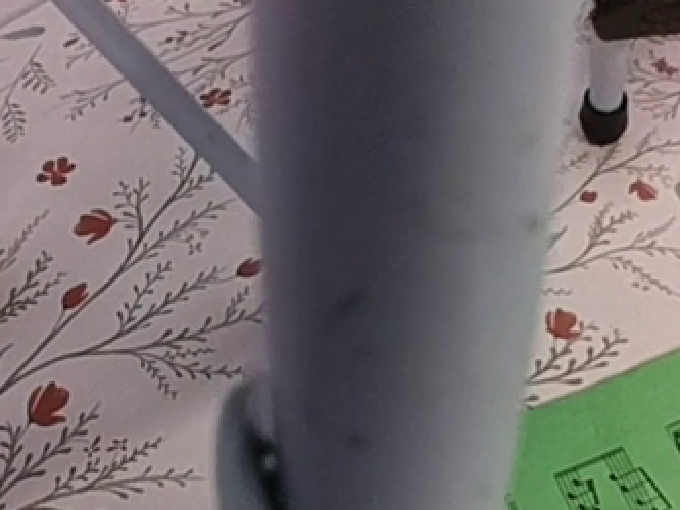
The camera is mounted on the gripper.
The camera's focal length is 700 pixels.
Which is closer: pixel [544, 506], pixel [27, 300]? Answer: pixel [544, 506]
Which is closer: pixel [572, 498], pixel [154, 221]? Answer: pixel [572, 498]
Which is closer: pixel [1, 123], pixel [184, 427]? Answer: pixel [184, 427]
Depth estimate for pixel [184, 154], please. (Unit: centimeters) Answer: 27.0
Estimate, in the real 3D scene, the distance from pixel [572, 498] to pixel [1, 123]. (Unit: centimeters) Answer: 28.1
